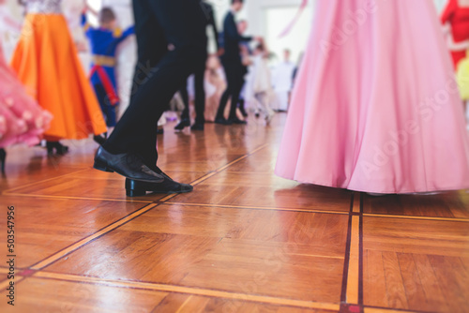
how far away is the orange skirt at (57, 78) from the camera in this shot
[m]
4.579m

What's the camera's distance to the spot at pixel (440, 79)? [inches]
114.9in

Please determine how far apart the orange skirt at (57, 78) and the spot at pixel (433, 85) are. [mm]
2654mm

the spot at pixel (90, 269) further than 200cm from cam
yes

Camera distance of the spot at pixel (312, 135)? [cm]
304.8cm

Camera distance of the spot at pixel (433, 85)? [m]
2.926m

